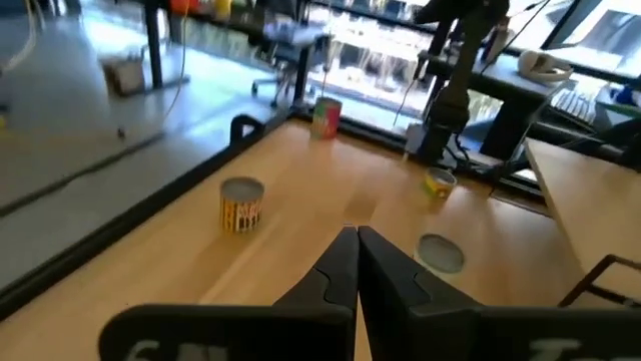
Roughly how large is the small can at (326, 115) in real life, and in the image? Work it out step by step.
True size ≈ 9.2 cm
Edge pixels: (322, 137), (330, 99)
Apparent size = √((330 - 322)² + (137 - 99)²) = 39 px
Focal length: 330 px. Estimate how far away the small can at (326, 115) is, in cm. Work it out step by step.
Distance from the camera = focal length × true size / apparent size = 330 × 9.2 / 39 = 77.8 cm
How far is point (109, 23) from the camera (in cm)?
378.1
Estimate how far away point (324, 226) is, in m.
0.53
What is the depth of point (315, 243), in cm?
49.6
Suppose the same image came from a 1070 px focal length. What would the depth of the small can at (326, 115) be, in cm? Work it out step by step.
Distance from the camera = focal length × true size / apparent size = 1070 × 9.2 / 39 = 252.4 cm
